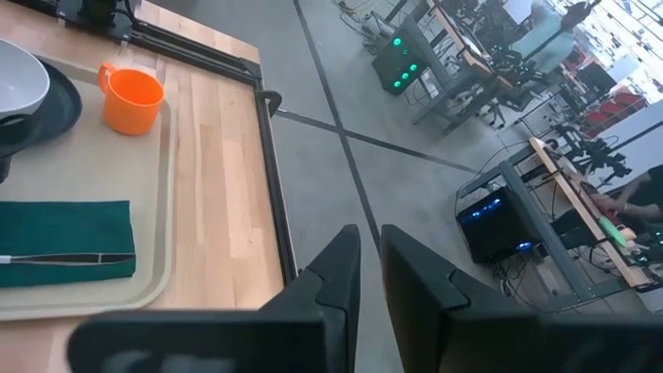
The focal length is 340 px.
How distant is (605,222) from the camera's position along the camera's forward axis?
2372 mm

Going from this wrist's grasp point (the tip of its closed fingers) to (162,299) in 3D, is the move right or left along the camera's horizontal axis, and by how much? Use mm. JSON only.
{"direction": "left", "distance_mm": 268}

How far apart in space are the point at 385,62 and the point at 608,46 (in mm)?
2918

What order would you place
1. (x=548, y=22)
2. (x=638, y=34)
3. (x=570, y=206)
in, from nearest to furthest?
(x=570, y=206)
(x=548, y=22)
(x=638, y=34)

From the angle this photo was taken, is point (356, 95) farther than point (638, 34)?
No

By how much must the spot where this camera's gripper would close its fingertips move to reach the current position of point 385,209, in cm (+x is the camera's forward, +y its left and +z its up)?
(250.9, -42.0, -18.0)

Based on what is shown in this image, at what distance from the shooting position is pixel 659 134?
3.465 m

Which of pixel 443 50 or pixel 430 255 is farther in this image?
pixel 443 50

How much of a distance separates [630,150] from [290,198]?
383.4 cm

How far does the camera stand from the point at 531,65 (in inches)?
141.77

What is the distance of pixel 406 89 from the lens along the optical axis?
4.007 meters

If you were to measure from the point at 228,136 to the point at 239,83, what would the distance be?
0.205m

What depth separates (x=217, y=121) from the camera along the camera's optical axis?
773 mm

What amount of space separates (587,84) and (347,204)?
13.180 feet

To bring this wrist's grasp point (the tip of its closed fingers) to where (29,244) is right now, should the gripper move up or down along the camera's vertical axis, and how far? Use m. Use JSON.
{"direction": "down", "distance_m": 0.061}

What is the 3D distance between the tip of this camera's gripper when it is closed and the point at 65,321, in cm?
49.6

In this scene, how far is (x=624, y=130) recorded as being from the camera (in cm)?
378.7

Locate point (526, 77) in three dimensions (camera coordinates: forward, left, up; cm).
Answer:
(355.7, -211.0, 115.5)

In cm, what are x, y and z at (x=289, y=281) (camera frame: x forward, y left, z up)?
(64.5, 8.0, -18.8)

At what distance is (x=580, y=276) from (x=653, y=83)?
3005 mm

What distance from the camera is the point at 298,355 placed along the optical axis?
0.035m

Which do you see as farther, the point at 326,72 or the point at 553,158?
the point at 326,72

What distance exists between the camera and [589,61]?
4.282 metres

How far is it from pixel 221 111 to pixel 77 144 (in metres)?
0.315

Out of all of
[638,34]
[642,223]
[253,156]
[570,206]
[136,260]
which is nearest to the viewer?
[136,260]

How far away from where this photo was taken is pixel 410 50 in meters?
3.659

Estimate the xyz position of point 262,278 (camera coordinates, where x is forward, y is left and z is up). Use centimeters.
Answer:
(62.6, 12.9, -17.6)
